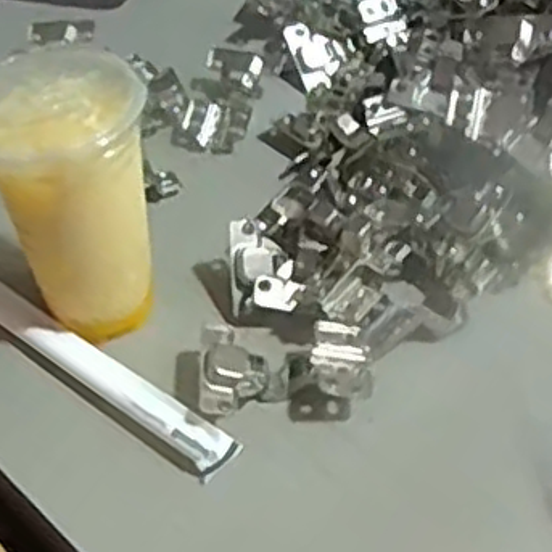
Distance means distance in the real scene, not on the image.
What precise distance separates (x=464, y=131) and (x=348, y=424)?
192 mm

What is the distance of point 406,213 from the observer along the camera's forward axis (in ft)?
1.836

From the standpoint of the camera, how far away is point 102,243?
1.619 ft

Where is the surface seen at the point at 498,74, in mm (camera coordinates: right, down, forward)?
(140, -127, 569)

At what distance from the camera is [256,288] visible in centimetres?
54.2

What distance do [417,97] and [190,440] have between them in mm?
253

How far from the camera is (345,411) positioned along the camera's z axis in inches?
19.92

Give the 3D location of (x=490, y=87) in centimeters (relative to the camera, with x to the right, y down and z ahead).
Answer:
(13.4, -11.8, 56.6)

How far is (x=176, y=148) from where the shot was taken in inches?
26.88

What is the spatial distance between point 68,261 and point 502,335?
243mm

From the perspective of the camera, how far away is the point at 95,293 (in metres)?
0.515

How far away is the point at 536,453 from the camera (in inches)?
18.61

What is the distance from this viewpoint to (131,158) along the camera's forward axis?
1.545ft

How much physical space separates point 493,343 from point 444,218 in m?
0.083

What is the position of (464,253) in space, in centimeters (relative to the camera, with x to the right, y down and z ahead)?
(11.1, -1.4, 54.5)

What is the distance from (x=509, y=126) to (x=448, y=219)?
0.072 metres

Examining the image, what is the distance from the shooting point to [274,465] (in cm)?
49.7
